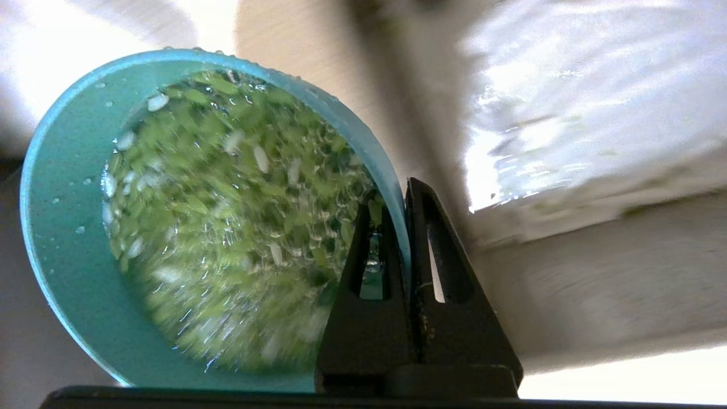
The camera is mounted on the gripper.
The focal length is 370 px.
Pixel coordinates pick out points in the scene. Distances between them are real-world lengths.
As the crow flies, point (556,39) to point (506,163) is 136 mm.
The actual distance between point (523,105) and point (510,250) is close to 172 mm.
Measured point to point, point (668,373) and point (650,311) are 50 mm apart.
